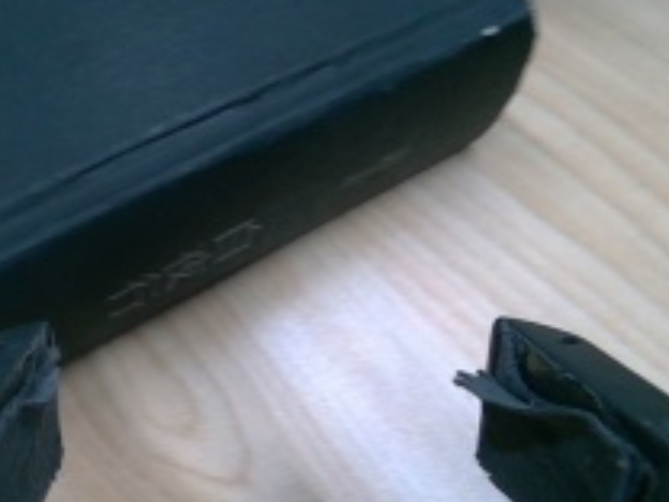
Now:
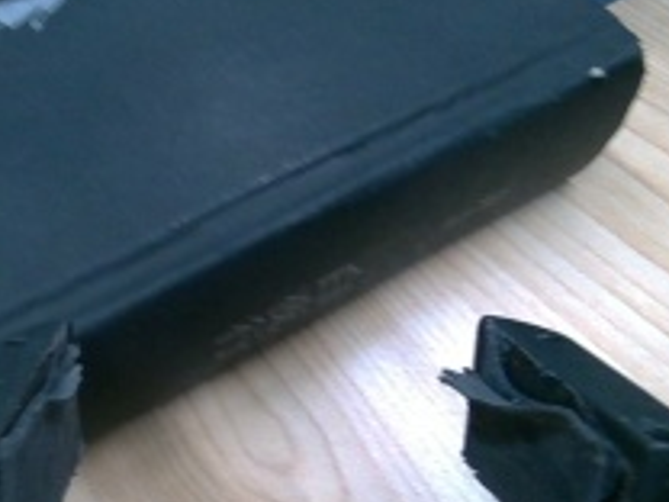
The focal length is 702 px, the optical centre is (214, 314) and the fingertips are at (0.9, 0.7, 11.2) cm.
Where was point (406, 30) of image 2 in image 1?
out of view
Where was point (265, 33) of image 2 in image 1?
out of view
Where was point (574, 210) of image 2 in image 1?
[474, 175]
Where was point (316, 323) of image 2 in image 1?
[219, 284]
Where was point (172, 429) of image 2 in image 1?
[69, 394]
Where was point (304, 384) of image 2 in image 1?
[207, 346]
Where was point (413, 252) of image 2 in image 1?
[314, 211]
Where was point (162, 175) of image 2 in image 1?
[49, 125]
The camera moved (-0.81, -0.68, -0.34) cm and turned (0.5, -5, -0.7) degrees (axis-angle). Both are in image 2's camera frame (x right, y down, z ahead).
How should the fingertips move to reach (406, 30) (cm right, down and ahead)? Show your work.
Same point in image 1: out of view, so can't triangulate
Depth by eye ≈ 14.6 cm
Right of the camera = (x - centre x) * depth / focal length = (406 - 214) * 14.6 / 702 = 4.0 cm
Down from the camera = (y - centre y) * depth / focal length = (30 - 314) * 14.6 / 702 = -5.9 cm
Offset = (right, down, depth) - fingertips = (4.0, -5.9, 14.6) - (0.9, 0.7, 11.2) = (3.1, -6.6, 3.4) cm
Between the fingers? no
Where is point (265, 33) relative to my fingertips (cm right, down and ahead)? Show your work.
Same point in image 1: out of view, so can't triangulate
Depth by eye ≈ 14.6 cm
Right of the camera = (x - centre x) * depth / focal length = (265 - 214) * 14.6 / 702 = 1.1 cm
Down from the camera = (y - centre y) * depth / focal length = (33 - 314) * 14.6 / 702 = -5.8 cm
Offset = (right, down, depth) - fingertips = (1.1, -5.8, 14.6) - (0.9, 0.7, 11.2) = (0.2, -6.5, 3.4) cm
Between the fingers? no
